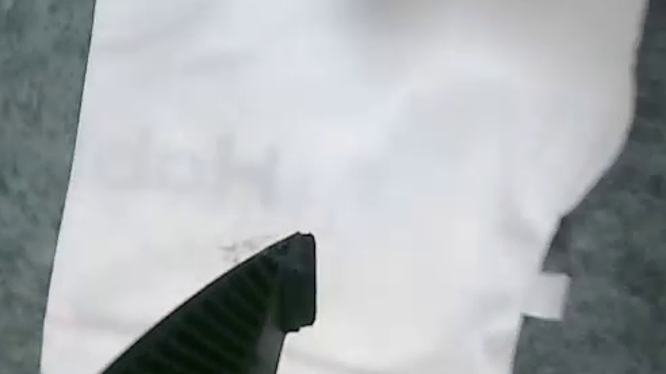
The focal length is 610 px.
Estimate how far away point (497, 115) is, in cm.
18.4
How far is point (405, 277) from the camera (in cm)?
20.4
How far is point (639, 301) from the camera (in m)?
0.200
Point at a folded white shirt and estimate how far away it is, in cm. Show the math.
Location: (360, 87)
Opposite edges: (83, 96), (585, 192)
Size in pixels = sqrt((585 - 83)^2 + (192 - 96)^2) = 511 px
Real size: about 16.0 cm
Depth = focal length * real size / size in pixels = 610 * 16.0 / 511 = 19.1 cm
